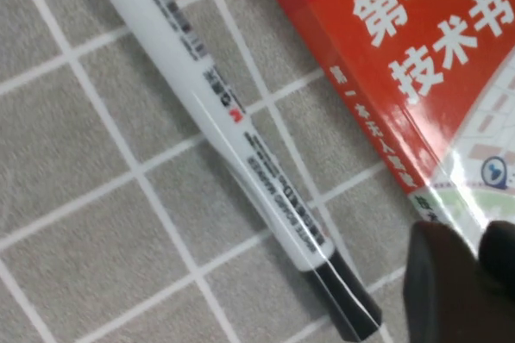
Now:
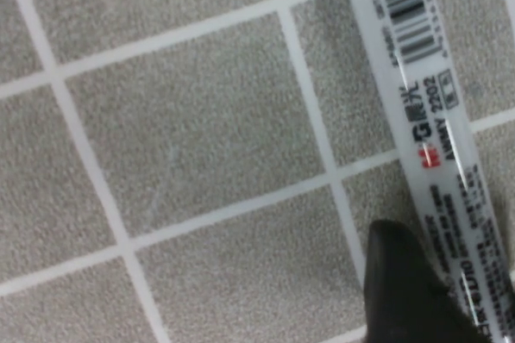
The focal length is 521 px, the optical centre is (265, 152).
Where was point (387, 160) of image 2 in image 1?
[176, 153]
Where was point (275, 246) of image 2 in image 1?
[104, 230]
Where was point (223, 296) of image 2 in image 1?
[72, 275]
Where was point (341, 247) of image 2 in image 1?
[154, 221]
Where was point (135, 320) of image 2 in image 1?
[8, 304]
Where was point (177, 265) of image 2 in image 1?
[31, 257]
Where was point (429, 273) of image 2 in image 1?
on the gripper
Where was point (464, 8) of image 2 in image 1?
[203, 41]
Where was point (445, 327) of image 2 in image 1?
on the gripper
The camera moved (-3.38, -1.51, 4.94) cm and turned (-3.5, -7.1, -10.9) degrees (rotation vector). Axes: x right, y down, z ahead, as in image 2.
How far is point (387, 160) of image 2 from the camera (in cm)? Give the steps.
Same point in image 1: (176, 153)
Lens distortion: small
Without the rotation = (176, 153) rotated by (3.5, 7.1, 10.9) degrees = (245, 111)
Disparity in x = 245 - 387 = -142 px
Pixels from centre = 245 - 265 = -20 px
Depth = (focal length × move right - pixels from centre × move ahead) / disparity = (521 × (-3.38) - (-20) × 4.94) / (-142) = (-1760.98 - (-98.8)) / (-142) = -1662.18 / (-142) = 11.7 cm
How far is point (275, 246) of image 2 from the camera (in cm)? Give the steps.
Same point in image 1: (104, 230)
Lens distortion: small
Without the rotation = (104, 230) rotated by (3.5, 7.1, 10.9) degrees = (164, 171)
Disparity in x = 164 - 275 = -111 px
Pixels from centre = 164 - 265 = -101 px
Depth = (focal length × move right - pixels from centre × move ahead) / disparity = (521 × (-3.38) - (-101) × 4.94) / (-111) = (-1760.98 - (-498.94)) / (-111) = -1262.04 / (-111) = 11.4 cm
